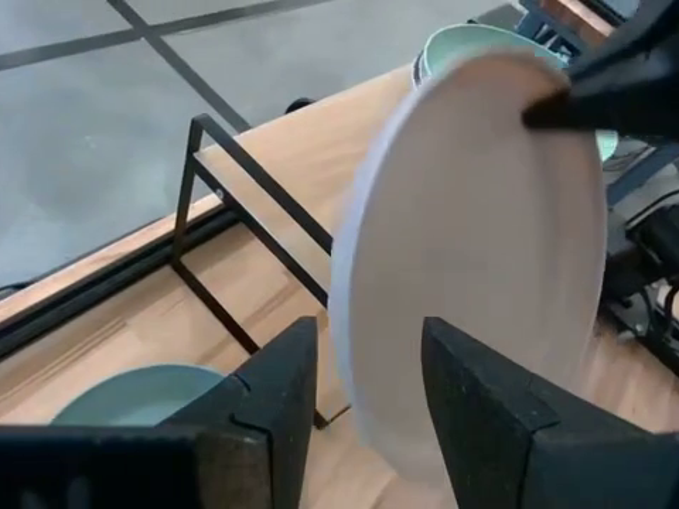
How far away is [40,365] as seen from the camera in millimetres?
340

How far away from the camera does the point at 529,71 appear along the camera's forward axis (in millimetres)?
201

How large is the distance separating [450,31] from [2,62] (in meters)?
1.734

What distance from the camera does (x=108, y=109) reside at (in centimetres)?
161.0

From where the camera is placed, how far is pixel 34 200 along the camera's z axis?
1324 millimetres

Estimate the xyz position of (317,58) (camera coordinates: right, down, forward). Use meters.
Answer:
(-0.109, -0.972, 2.275)

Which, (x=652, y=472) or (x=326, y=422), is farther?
(x=326, y=422)

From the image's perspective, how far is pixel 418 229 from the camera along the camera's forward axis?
0.592ft

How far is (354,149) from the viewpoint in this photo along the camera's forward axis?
1.248 feet

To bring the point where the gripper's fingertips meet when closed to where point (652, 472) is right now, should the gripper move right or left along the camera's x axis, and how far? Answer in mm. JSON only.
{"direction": "right", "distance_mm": 20}

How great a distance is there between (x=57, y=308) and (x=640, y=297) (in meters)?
0.683

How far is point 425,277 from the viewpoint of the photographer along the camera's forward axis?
18.8cm

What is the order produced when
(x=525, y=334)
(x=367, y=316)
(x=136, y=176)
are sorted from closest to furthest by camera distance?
(x=367, y=316) → (x=525, y=334) → (x=136, y=176)

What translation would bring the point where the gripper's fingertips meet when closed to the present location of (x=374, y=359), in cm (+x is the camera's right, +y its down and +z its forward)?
(0.3, 1.7, 5.1)

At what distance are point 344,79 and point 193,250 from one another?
2.024m

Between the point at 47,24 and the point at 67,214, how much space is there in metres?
0.897

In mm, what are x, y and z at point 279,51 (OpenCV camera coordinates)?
(-288, -973, 2195)

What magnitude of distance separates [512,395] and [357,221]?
3.23 inches

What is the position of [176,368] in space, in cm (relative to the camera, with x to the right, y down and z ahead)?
(-12.9, 9.0, 35.8)

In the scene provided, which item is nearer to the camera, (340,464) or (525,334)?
(525,334)

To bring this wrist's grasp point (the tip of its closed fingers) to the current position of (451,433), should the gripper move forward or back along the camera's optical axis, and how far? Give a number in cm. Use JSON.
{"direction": "back", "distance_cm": 2.4}

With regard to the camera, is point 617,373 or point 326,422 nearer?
point 326,422

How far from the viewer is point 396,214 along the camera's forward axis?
16.9cm

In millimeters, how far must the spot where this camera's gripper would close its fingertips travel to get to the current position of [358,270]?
43

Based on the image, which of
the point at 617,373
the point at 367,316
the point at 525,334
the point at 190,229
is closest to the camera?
the point at 367,316

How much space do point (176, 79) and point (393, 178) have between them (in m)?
1.915

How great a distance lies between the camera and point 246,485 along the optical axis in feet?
0.144
